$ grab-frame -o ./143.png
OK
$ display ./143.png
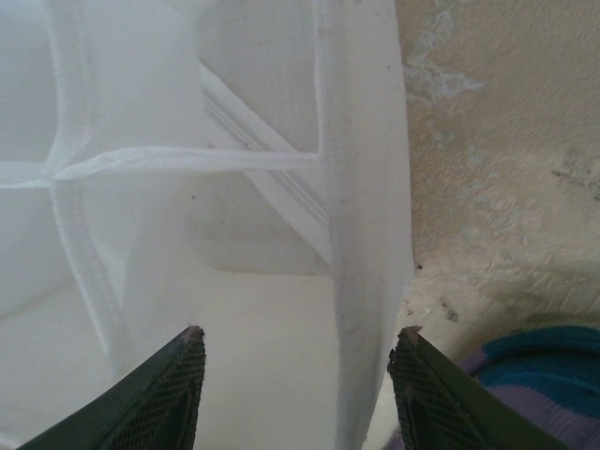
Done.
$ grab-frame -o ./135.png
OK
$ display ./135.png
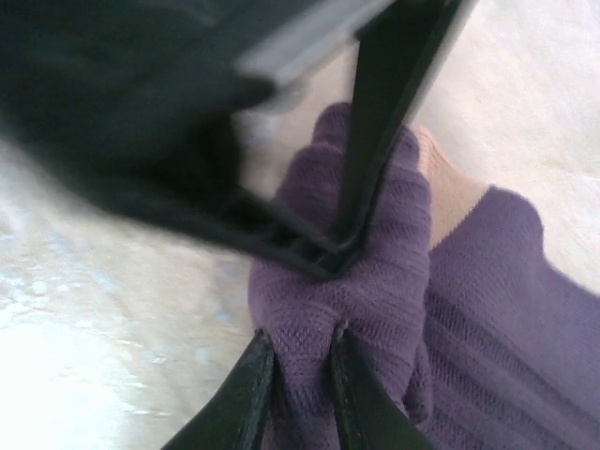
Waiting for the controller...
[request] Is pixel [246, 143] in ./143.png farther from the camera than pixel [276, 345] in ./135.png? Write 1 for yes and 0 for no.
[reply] 1
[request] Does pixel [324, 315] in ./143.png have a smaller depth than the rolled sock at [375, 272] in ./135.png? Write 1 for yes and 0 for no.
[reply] 0
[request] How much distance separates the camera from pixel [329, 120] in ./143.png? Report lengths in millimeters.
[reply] 159 mm
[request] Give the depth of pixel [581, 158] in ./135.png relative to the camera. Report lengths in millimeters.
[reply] 170 mm
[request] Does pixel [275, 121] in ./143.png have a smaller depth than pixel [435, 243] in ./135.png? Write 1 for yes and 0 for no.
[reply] 0
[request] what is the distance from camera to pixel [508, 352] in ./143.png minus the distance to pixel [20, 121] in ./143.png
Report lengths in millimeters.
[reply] -56 mm
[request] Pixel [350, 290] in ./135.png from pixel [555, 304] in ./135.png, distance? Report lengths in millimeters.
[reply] 91 mm
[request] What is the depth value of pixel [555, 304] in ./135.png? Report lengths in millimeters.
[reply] 132 mm
